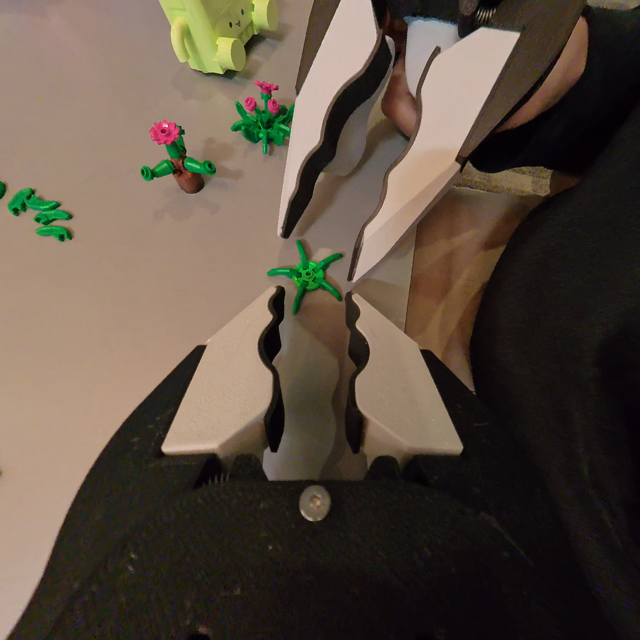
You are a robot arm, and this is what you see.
[request] I want to know how far the surface at [597, 457] is from the camera. I need it in centimetres. Just the number.
[reply] 11.8
[request] Work out how far the surface at [407, 61] is from the camera's viewpoint. I need it in centimetres. Just the number.
[reply] 12.5
[request] From the surface at [405, 63], how far is the surface at [513, 369], in centimetres? Just the number.
[reply] 16.5
[request] Of the surface at [405, 63] and the surface at [558, 527], which lies nearer to the camera?
[reply] surface at [558, 527]
